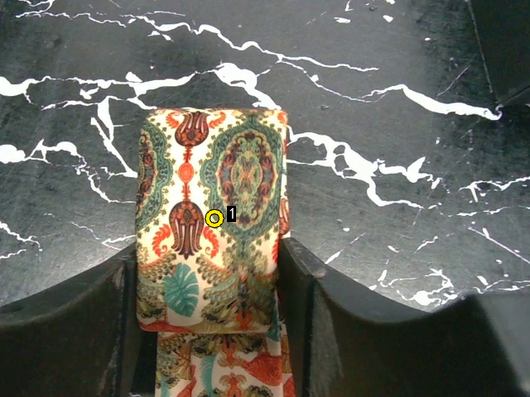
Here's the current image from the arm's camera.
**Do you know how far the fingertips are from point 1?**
1.4 in

